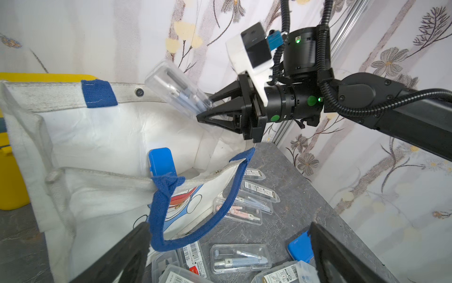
[request] Teleop here — fingers closer to the blue handle or the blue case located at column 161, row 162?
[reply] the blue handle
